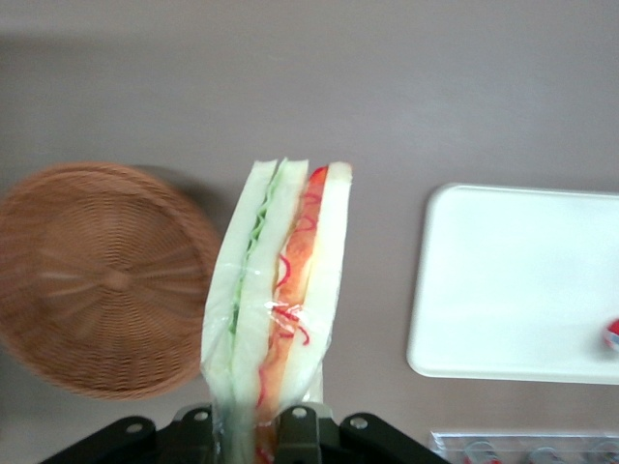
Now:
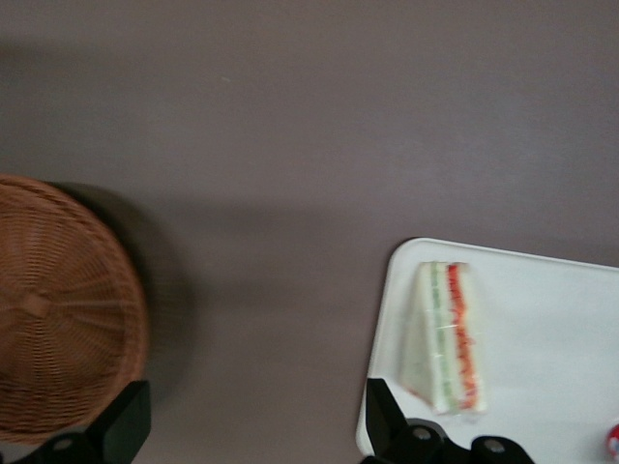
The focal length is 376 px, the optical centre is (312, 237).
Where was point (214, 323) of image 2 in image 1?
hidden
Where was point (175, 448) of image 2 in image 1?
hidden
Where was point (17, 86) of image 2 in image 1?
[78, 79]
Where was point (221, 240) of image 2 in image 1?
hidden
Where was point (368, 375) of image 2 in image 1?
[417, 305]
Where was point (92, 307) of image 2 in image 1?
[170, 276]
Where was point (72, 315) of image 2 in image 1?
[151, 285]
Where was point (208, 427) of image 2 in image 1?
hidden
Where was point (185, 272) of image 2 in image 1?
hidden
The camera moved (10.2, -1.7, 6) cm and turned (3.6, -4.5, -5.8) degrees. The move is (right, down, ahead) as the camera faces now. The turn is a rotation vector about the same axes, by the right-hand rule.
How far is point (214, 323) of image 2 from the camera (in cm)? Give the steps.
Same point in image 1: hidden, so can't triangulate
Estimated depth ≈ 42.4 cm
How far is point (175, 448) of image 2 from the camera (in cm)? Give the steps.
Same point in image 1: hidden, so can't triangulate
Estimated depth ≈ 44.5 cm
